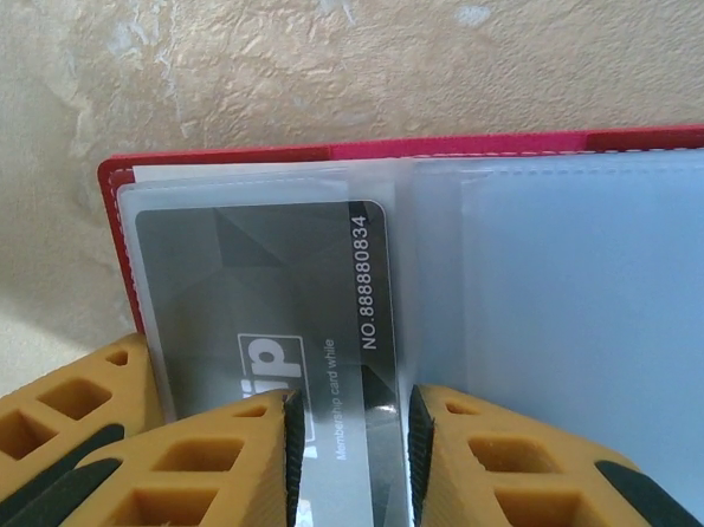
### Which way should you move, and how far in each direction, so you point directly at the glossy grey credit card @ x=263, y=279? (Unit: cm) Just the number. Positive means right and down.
(-1.9, -2.3)

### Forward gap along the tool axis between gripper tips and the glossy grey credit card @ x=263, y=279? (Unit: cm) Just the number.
1.1

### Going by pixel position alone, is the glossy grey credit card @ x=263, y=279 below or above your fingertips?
above

